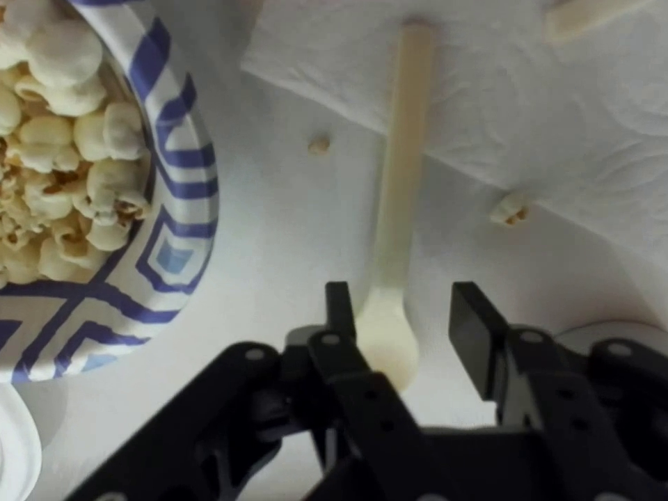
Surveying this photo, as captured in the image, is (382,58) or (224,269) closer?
(382,58)

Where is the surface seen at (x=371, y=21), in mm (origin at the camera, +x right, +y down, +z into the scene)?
(10, -61, 138)

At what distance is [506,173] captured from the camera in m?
0.17

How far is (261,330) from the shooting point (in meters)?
0.20

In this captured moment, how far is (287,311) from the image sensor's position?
0.20 metres

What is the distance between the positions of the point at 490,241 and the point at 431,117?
0.171 ft

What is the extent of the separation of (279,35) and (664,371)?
12.4 cm

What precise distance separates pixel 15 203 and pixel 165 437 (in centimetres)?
10.5

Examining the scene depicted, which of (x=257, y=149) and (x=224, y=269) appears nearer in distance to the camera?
(x=257, y=149)

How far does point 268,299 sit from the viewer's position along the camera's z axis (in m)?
0.19

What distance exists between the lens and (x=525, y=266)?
188mm

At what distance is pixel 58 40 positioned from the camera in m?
0.12

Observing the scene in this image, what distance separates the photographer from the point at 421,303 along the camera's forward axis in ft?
0.65

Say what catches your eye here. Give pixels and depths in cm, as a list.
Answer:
- pale spoon [397,202]: 16.9 cm

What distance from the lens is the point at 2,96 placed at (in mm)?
133

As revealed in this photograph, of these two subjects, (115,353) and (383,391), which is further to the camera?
(115,353)

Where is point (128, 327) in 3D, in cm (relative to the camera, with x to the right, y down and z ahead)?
(-6.2, 2.3, 15.1)

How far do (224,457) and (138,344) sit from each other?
70 millimetres
